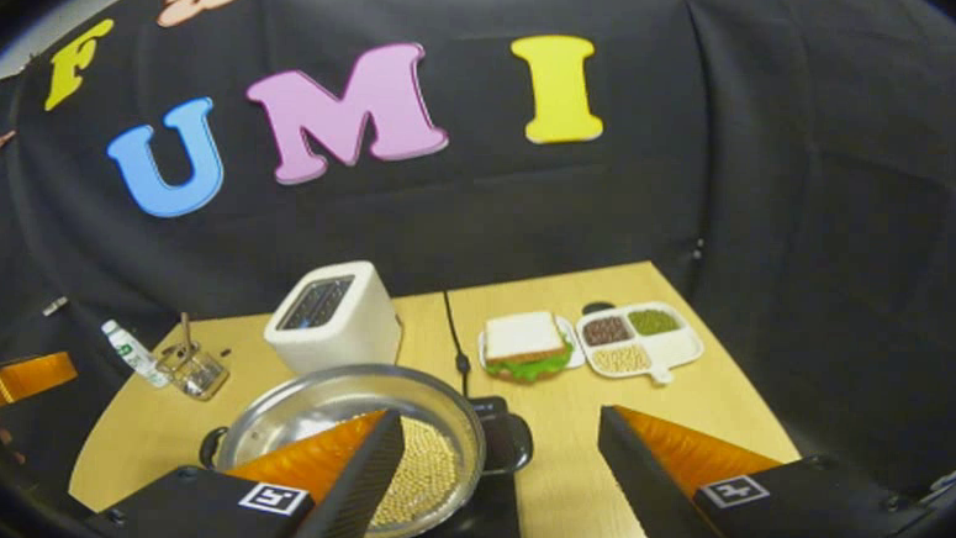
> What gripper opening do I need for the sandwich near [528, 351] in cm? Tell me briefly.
The width of the sandwich near [528, 351] is 10.3 cm.
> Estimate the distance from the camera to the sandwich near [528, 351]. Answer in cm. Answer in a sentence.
The z-distance from the camera to the sandwich near [528, 351] is 43.2 cm.
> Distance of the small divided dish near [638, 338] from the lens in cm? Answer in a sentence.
From the lens, the small divided dish near [638, 338] is about 45.0 cm away.
